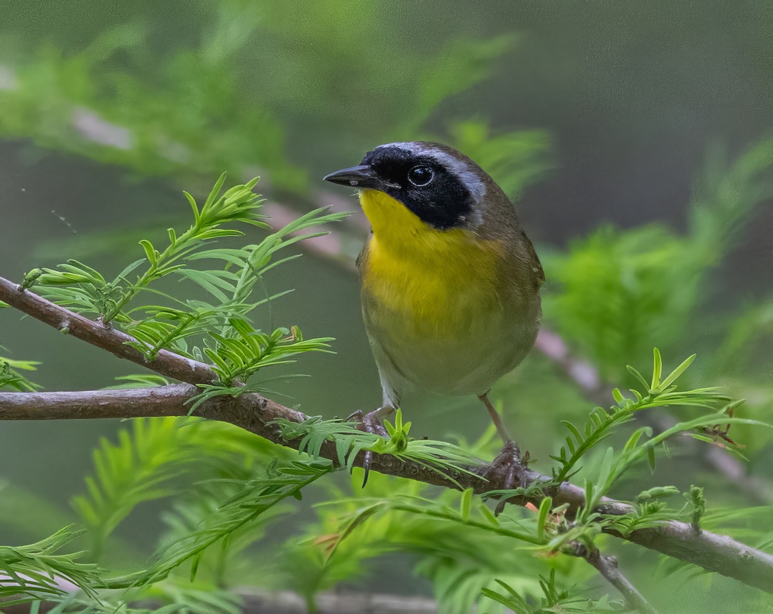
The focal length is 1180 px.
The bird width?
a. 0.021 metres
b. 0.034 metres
b
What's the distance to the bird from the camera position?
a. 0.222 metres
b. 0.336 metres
a
